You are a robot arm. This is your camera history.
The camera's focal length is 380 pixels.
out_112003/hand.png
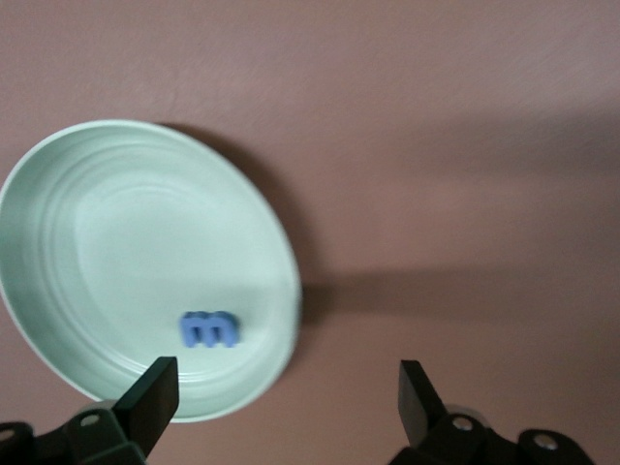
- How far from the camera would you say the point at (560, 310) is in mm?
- 225 mm.
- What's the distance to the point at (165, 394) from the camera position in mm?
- 137 mm.
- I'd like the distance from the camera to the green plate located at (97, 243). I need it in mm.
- 250 mm.
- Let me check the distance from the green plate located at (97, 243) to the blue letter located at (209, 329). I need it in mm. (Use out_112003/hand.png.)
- 95 mm.
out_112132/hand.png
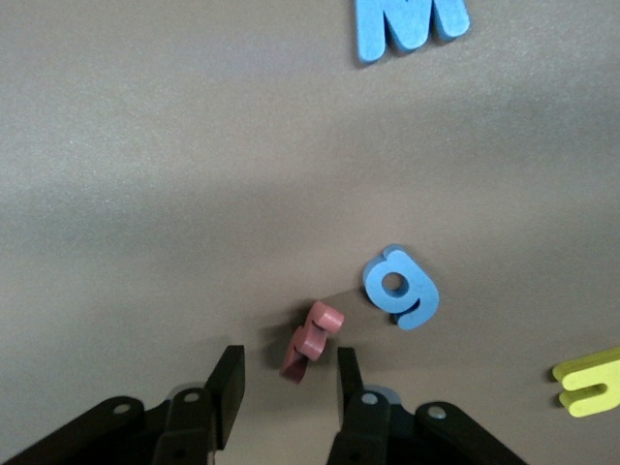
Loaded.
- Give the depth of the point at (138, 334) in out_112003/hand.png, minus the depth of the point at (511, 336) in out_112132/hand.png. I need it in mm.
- 103 mm.
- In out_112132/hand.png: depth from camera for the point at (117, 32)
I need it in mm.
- 139 mm.
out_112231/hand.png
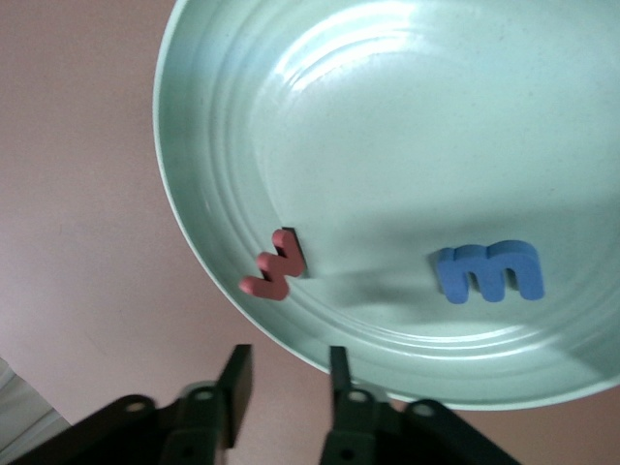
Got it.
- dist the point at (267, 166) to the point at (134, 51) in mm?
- 83 mm.
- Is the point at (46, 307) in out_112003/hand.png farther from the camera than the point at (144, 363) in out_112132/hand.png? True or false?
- True.
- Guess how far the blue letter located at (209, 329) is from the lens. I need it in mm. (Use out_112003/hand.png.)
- 247 mm.
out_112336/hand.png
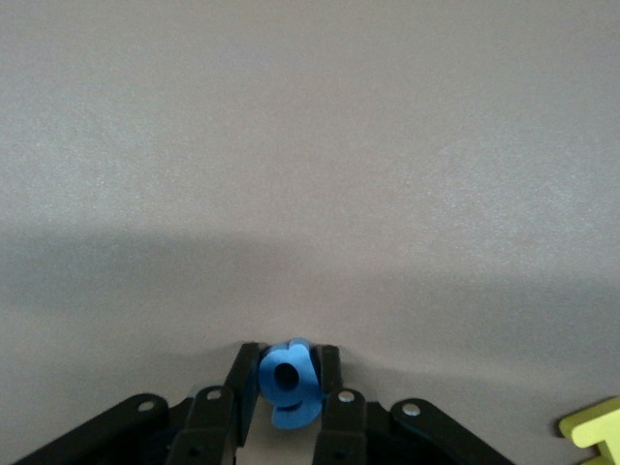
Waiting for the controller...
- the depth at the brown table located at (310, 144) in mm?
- 156 mm.
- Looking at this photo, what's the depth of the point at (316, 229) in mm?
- 156 mm.
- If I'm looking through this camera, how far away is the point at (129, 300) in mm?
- 157 mm.
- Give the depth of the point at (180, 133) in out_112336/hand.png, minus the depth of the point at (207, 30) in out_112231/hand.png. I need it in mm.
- 23 mm.
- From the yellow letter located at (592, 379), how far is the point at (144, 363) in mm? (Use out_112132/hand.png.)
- 198 mm.
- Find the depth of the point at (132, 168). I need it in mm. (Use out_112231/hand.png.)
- 219 mm.
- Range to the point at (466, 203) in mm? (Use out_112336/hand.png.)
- 155 mm.
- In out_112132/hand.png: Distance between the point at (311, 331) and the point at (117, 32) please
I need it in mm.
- 136 mm.
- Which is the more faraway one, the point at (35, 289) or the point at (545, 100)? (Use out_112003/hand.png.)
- The point at (35, 289).
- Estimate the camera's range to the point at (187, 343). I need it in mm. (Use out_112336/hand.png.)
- 157 mm.
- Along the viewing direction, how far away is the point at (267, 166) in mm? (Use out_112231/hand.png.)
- 172 mm.
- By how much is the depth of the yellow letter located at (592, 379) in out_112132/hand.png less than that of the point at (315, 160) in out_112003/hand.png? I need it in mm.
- 59 mm.
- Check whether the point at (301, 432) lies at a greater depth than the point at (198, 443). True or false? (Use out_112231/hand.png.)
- True.
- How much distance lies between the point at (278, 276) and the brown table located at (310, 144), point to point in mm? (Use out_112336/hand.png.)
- 56 mm.
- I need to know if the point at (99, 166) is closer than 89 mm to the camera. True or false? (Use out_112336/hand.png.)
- False.
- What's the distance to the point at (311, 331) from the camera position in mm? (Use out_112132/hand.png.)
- 152 mm.
